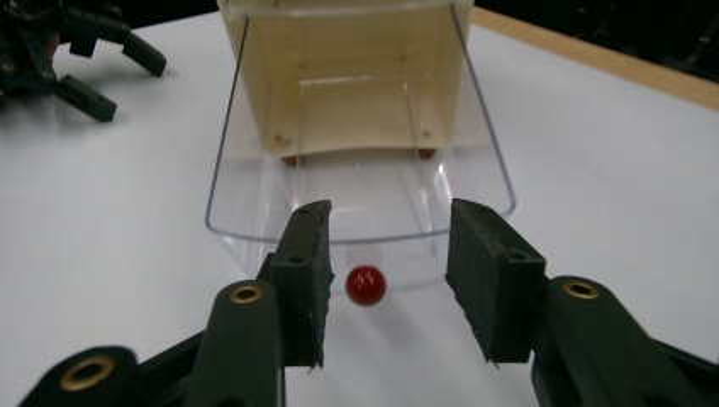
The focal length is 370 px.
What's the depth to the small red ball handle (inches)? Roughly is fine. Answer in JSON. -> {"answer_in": 6}
